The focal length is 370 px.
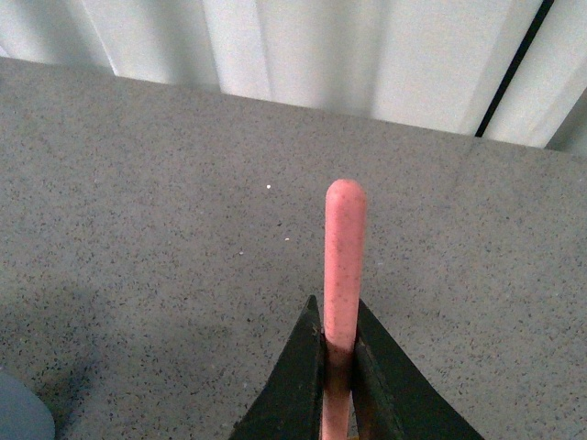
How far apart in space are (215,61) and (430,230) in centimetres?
32.2

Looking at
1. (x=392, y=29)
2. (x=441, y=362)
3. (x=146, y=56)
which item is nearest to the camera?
(x=441, y=362)

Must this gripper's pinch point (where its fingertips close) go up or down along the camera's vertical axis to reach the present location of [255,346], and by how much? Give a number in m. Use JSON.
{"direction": "down", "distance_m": 0.066}

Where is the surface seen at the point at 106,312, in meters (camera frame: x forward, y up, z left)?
(0.280, -0.068, 0.144)

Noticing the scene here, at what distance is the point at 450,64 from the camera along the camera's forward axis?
13.50 inches

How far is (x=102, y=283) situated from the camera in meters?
0.294

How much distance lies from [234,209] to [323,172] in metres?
0.095

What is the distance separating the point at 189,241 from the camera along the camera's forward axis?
0.317 m

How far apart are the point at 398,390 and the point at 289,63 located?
0.384m

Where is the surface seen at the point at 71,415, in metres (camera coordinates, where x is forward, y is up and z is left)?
(0.239, -0.126, 0.147)

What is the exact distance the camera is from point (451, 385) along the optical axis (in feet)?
0.808

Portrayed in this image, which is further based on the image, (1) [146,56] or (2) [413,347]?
(1) [146,56]

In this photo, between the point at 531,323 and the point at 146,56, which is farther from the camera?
the point at 146,56

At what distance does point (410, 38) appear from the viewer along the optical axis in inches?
13.30

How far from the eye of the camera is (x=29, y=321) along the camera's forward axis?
27.7 cm

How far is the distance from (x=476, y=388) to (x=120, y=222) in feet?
1.033

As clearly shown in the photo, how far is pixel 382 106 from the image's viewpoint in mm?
411

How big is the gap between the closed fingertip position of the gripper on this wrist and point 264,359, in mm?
176

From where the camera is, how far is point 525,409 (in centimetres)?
23.8

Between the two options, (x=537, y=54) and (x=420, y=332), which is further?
(x=537, y=54)

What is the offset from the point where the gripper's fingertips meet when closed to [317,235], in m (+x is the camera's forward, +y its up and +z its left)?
(0.219, 0.013, -0.013)

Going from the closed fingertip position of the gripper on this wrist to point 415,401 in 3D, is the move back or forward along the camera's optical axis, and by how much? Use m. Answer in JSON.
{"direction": "back", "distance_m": 0.037}

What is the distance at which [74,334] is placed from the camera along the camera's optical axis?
0.270 meters

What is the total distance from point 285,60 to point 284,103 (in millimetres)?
53

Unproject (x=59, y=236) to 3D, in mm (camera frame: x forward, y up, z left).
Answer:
(323, -11, 209)

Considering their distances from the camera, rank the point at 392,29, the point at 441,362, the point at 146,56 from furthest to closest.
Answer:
1. the point at 146,56
2. the point at 392,29
3. the point at 441,362

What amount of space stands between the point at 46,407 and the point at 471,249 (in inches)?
13.03
